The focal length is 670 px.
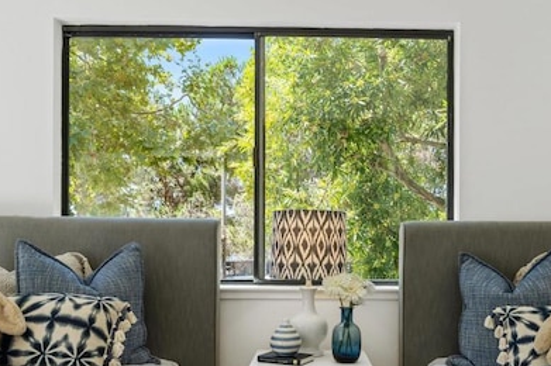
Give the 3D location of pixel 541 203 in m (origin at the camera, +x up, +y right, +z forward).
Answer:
(-0.09, 1.18, 2.92)

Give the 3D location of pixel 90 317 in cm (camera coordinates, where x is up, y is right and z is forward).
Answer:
(-46, -63, 232)

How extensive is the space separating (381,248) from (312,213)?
0.61 meters

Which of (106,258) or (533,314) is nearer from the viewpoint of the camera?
(533,314)

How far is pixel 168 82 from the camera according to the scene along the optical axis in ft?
10.6

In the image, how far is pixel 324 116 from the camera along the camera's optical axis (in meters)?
3.16

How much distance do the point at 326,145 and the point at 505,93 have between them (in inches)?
32.9

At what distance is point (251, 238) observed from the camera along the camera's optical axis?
3163 millimetres

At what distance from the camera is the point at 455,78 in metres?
3.05

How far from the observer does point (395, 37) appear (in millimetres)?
3145

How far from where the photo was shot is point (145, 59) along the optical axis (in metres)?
3.24

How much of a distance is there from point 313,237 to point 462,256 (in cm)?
63

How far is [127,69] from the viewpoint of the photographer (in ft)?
10.7

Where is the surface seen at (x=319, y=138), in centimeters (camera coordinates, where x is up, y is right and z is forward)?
(21, 21, 315)

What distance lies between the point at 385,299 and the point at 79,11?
1.86m

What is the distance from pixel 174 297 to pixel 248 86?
1046 mm

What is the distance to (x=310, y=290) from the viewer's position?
272 cm

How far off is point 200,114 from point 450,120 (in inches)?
46.0

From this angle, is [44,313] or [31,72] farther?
[31,72]

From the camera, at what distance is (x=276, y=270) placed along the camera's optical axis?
2655 mm

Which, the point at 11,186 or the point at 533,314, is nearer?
the point at 533,314
